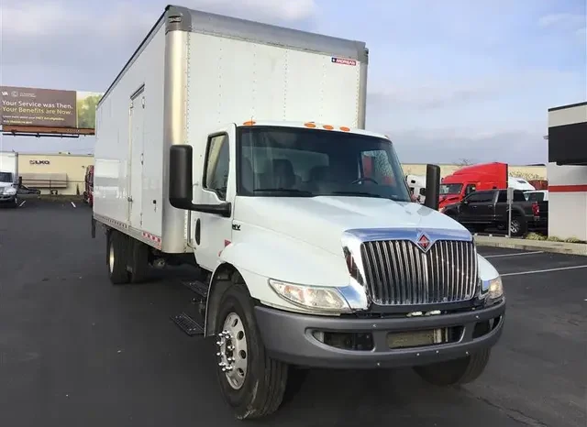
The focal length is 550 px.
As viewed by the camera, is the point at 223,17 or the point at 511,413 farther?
the point at 223,17

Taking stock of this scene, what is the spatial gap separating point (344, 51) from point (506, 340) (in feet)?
12.8

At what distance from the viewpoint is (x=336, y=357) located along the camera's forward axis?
3.58 meters

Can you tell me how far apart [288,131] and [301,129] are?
0.13m

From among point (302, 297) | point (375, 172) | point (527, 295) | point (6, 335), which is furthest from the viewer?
point (527, 295)

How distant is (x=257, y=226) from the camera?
437 centimetres

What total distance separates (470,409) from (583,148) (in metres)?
14.2

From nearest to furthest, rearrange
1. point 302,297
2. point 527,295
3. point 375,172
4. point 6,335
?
point 302,297, point 375,172, point 6,335, point 527,295

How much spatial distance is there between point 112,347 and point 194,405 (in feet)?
6.16

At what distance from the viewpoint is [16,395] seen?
448 cm

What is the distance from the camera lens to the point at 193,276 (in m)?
9.66

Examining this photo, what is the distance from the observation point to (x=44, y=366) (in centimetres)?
522

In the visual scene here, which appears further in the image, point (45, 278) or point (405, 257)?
point (45, 278)

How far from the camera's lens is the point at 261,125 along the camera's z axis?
16.6 ft

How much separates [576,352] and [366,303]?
3730 mm

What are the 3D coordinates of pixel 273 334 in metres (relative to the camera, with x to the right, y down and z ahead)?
(-0.13, 0.81, 3.66)

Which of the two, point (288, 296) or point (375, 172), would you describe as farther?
point (375, 172)

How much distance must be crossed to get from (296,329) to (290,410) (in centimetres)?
104

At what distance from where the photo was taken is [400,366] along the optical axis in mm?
3705

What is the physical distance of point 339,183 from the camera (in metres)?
4.97

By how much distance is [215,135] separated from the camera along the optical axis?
5348mm

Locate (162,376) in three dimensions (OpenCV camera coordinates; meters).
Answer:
(-1.20, 1.49, 5.04)

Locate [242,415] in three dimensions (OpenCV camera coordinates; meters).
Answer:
(-0.37, 1.48, 4.03)
